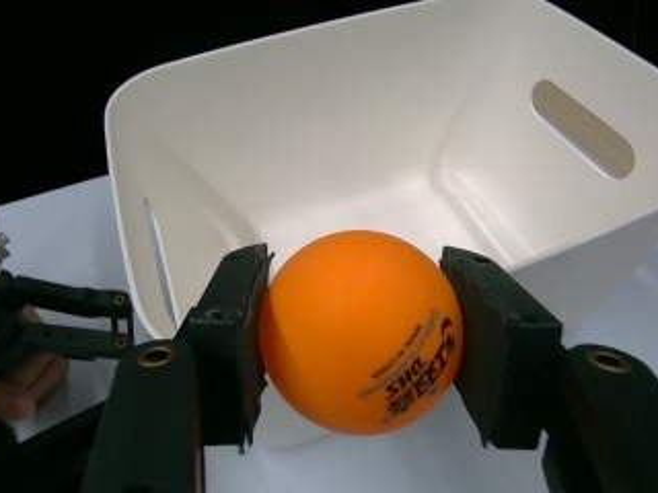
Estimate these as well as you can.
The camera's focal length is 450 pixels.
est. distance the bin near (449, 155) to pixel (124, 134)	24.9 cm
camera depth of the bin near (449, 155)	36.9 cm
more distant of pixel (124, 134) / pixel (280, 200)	Pixel (280, 200)
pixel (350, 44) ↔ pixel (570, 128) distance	26.9 cm
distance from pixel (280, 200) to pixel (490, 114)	16.7 cm
